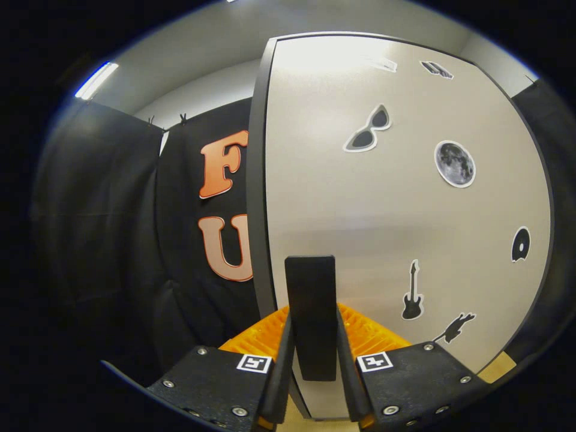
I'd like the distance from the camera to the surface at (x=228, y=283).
769 mm
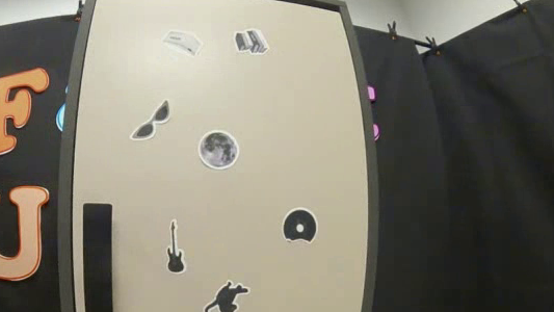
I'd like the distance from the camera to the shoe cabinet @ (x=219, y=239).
351 mm
